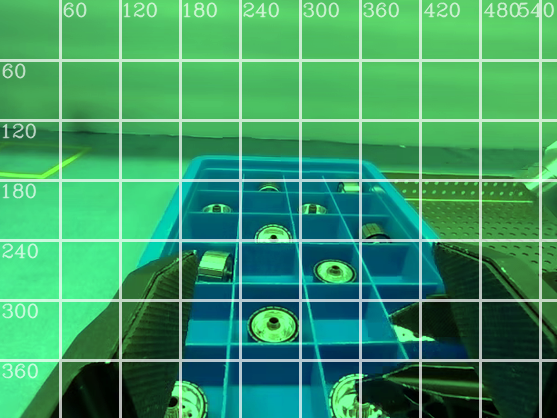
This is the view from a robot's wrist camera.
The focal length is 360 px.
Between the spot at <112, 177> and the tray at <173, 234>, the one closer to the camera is the tray at <173, 234>.
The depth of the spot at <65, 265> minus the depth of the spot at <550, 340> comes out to 255mm.
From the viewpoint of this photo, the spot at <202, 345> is 197mm away.
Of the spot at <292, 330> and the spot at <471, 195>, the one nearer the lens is the spot at <292, 330>.
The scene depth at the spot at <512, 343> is 69mm.
